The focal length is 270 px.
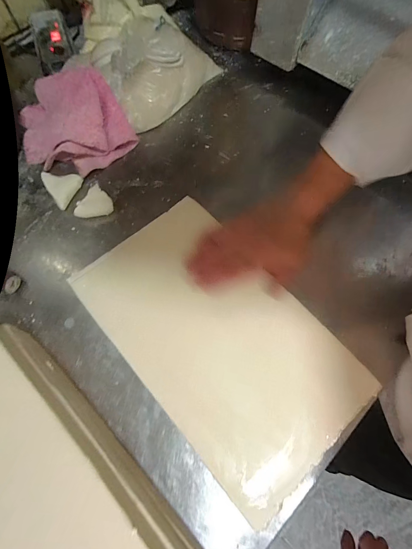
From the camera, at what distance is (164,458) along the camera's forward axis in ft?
0.954

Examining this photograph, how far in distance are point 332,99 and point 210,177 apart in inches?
9.50

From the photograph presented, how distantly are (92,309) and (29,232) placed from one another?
153mm

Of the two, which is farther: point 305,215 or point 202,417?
point 305,215

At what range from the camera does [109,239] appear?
0.372 meters

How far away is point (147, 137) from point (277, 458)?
45.3 centimetres

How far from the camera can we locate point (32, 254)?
1.181 ft

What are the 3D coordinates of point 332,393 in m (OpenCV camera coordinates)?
(0.137, 0.129, 0.295)

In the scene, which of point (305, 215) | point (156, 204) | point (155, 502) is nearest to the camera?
point (155, 502)

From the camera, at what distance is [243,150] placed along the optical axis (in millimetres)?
424

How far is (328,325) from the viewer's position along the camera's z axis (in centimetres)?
36.3

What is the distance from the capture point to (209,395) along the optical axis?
0.966 ft

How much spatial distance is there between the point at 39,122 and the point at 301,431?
534 millimetres

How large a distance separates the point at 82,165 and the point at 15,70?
219 mm

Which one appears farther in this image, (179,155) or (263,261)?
(179,155)

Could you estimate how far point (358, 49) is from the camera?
40.1cm

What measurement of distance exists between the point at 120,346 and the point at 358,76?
0.510 m

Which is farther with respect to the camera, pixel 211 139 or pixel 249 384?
pixel 211 139

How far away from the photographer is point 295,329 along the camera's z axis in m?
0.313

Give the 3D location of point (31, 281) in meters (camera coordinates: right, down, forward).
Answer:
(-0.223, 0.009, 0.348)

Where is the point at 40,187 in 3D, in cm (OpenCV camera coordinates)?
(-23.7, -12.4, 38.9)

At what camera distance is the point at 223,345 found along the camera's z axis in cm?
31.5

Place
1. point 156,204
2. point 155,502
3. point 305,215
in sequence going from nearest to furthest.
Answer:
1. point 155,502
2. point 305,215
3. point 156,204
